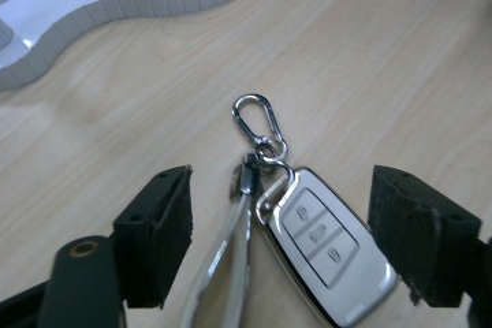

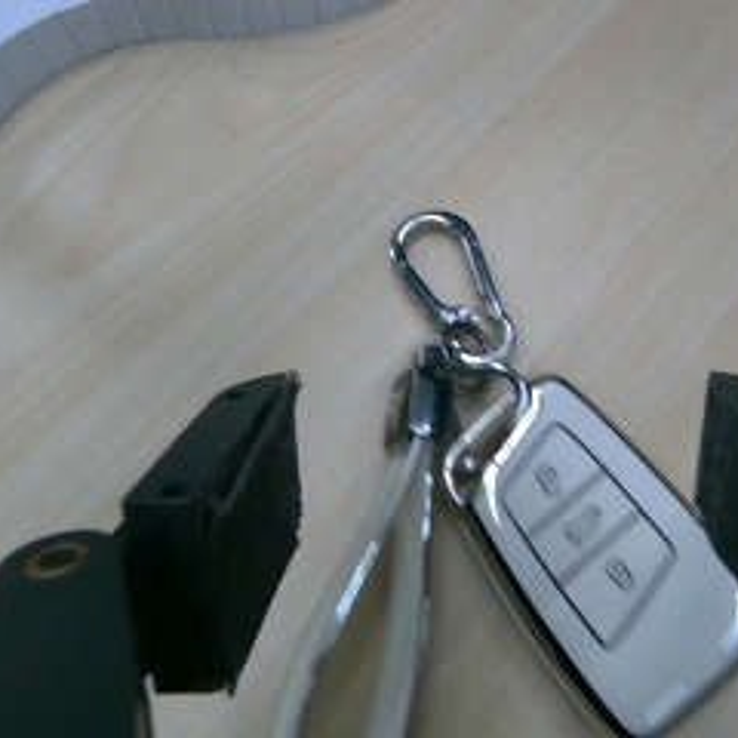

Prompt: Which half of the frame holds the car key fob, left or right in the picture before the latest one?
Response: right

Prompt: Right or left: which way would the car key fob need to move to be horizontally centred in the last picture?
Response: left

